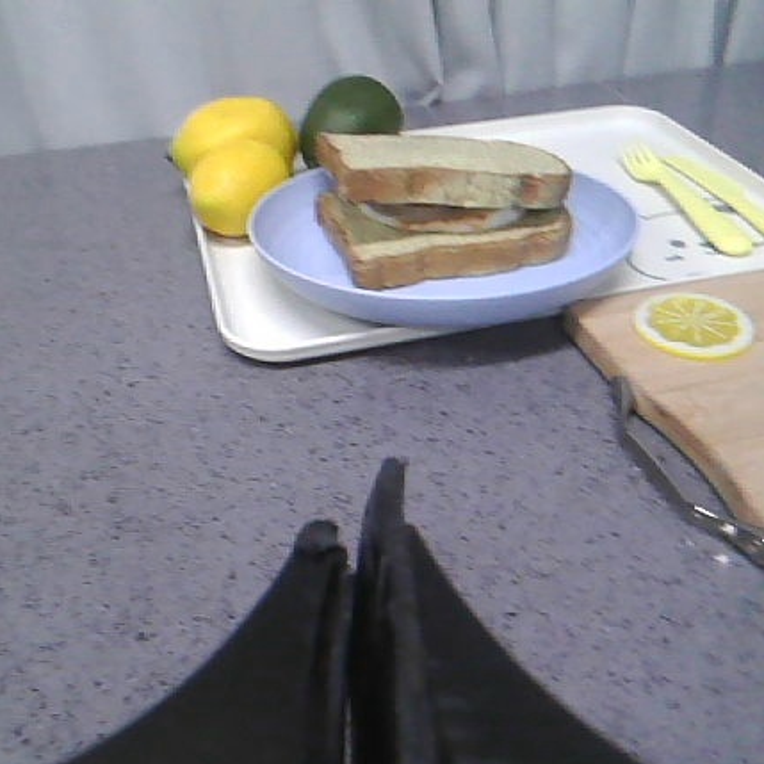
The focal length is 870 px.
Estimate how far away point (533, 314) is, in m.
0.438
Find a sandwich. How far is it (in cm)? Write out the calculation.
Location: (415, 209)
Edge pixels: (317, 211), (567, 211)
Size in pixels = 567 - 317 = 250 px
Physical size ~ 15.0 cm
Depth = focal length * physical size / size in pixels = 870 * 15.0 / 250 = 52.2 cm
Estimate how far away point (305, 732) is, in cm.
6.9
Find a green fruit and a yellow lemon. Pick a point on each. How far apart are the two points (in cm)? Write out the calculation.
Green fruit: at (353, 105), depth ~ 59.8 cm
Yellow lemon: at (237, 116), depth ~ 58.7 cm
Difference in the image plane ~ 7.8 cm
Depth difference = 59.8 - 58.7 = 1.1 cm
Straight-line distance = sqrt(difference in the image plane**2 + depth difference**2) = sqrt(7.8**2 + 1.1**2) = 7.9 cm
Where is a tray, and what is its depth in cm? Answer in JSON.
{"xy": [269, 325], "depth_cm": 48.5}
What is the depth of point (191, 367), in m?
0.459
